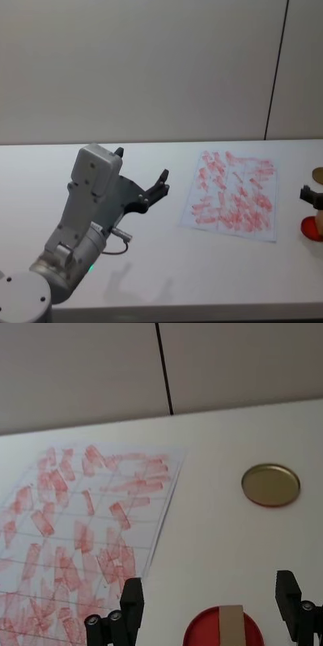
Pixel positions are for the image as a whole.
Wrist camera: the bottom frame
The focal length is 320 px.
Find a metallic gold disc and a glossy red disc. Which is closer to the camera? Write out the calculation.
Metallic gold disc: at (270, 485), depth ≈ 35.3 cm
Glossy red disc: at (200, 629), depth ≈ 25.5 cm
Compare the depths: 25.5 < 35.3
Closer to the camera: glossy red disc
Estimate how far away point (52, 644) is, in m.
0.260
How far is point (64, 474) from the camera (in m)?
0.393
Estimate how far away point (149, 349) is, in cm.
39.4
